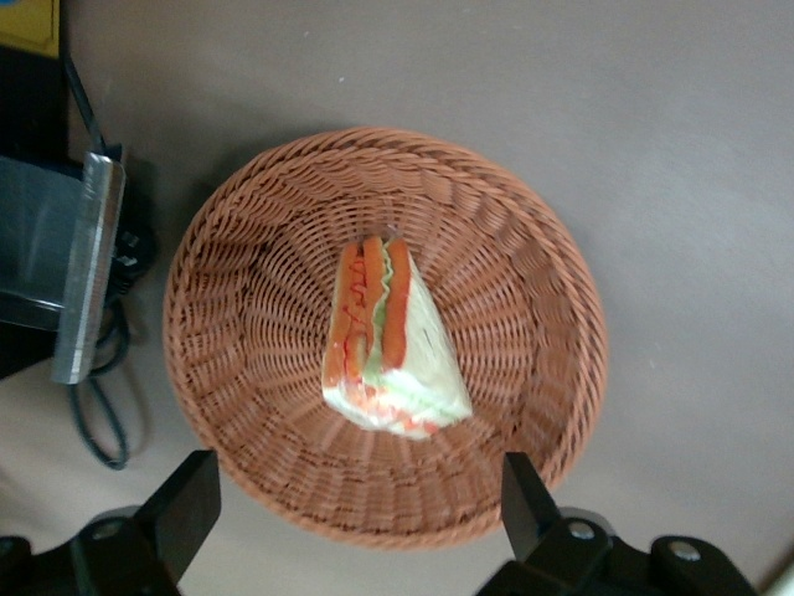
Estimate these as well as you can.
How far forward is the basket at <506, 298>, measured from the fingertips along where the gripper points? 174 millimetres along the approach axis.
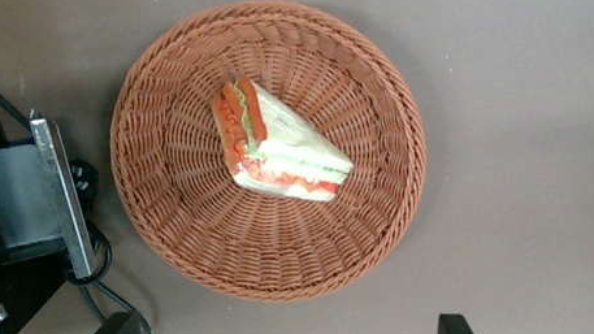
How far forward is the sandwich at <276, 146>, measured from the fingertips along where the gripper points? 235 millimetres along the approach axis.
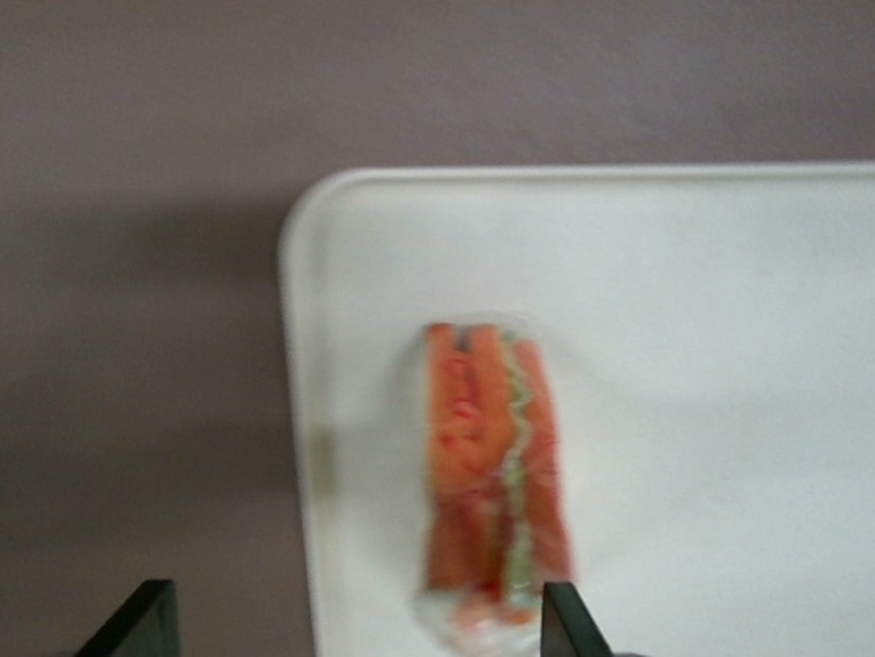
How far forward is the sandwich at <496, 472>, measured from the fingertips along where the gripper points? 35 millimetres along the approach axis.
